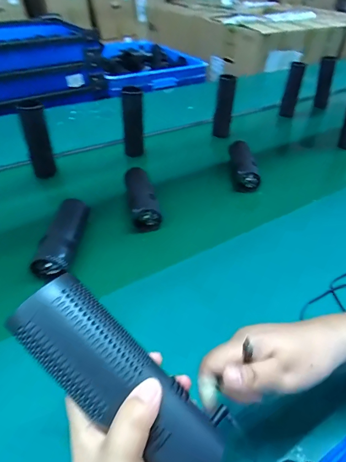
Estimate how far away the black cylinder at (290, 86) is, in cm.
111.4
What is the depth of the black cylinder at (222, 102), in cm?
95.8
